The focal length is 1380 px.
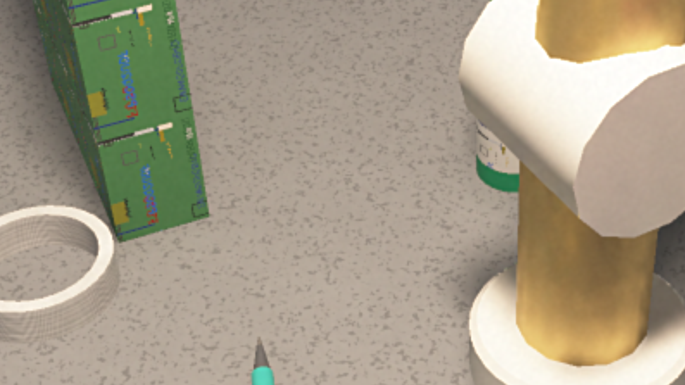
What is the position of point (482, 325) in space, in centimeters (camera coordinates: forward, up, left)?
(71.5, -6.9, -7.3)

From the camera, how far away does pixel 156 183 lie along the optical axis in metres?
0.824

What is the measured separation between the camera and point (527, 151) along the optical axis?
0.610 metres

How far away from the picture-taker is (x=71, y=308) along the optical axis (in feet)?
2.535

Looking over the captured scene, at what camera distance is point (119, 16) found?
75.1 cm

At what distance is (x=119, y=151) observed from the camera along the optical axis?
0.801 meters

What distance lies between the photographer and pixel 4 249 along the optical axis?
0.832m

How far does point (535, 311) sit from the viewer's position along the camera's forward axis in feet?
2.240

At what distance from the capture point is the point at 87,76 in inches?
30.11

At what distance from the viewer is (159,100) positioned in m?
0.791
